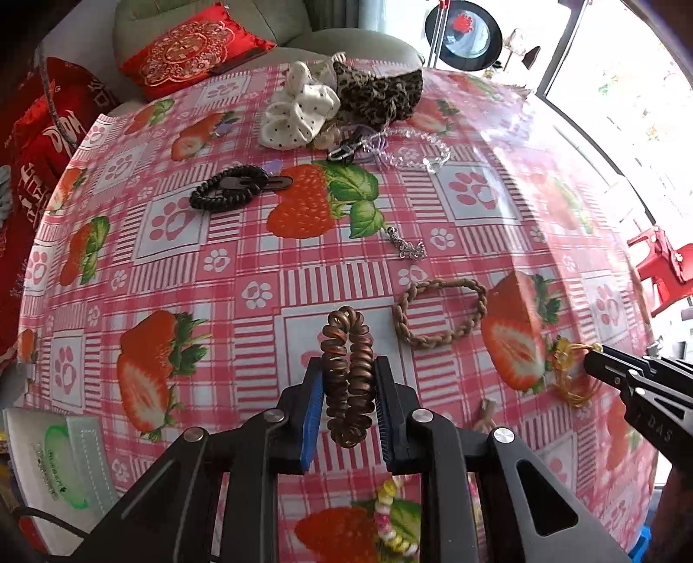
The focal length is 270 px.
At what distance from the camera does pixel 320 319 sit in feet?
0.51

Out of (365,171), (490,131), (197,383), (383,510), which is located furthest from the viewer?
(490,131)

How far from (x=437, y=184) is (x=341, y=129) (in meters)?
0.10

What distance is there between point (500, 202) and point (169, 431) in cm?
30.2

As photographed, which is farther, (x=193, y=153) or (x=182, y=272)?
(x=193, y=153)

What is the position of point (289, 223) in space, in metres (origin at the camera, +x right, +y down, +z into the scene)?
(-0.041, -0.050, 0.177)

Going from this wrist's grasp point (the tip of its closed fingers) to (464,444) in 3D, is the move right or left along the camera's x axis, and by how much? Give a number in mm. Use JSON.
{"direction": "right", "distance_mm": 35}

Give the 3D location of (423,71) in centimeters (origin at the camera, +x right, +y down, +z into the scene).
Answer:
(11.5, -34.7, 29.2)

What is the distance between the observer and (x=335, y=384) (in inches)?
4.32

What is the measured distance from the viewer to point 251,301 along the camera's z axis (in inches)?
6.13

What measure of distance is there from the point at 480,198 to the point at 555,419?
18.3 centimetres

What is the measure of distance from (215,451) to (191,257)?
0.477 ft

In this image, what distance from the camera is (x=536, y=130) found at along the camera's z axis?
0.26 m

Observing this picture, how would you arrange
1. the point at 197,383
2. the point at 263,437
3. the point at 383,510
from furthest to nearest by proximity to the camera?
1. the point at 197,383
2. the point at 383,510
3. the point at 263,437

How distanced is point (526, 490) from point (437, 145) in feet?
0.86

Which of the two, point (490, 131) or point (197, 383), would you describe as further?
point (490, 131)

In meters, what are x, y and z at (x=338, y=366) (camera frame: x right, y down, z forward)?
(-0.004, 0.030, 0.110)

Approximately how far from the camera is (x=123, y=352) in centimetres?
13.8

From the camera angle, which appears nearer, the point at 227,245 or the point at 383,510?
the point at 383,510

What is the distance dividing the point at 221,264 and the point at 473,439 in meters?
0.17

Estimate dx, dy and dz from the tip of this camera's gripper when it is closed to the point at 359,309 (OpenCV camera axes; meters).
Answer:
(0.006, -0.027, 0.027)

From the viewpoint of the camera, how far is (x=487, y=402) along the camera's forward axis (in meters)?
0.14

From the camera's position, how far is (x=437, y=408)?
13.8 cm

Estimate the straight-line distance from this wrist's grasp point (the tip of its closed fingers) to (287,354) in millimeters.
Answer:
38

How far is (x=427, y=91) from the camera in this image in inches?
10.33

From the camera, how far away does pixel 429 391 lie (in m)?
0.14

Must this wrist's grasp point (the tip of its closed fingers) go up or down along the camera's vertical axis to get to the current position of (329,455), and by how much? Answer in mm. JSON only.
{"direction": "down", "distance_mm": 52}
